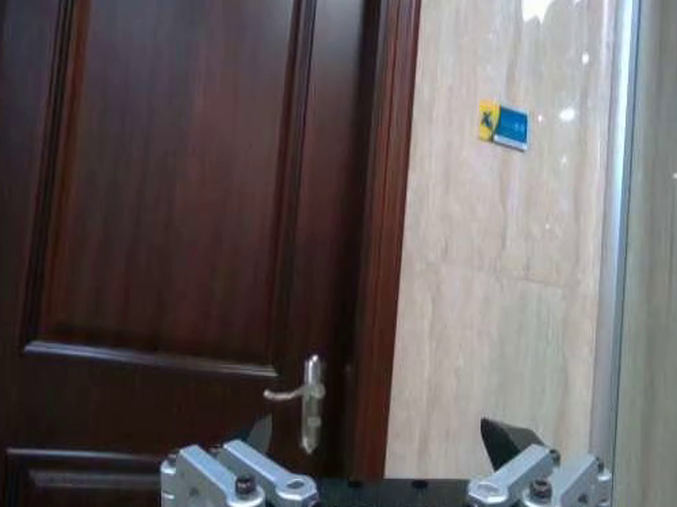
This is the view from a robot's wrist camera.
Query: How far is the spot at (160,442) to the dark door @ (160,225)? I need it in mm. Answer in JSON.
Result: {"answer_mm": 303}
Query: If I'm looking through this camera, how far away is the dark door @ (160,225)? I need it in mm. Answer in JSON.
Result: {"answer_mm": 834}
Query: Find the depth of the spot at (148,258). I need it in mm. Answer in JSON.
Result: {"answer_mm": 824}
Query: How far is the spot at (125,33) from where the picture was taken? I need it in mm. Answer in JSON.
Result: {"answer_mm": 843}
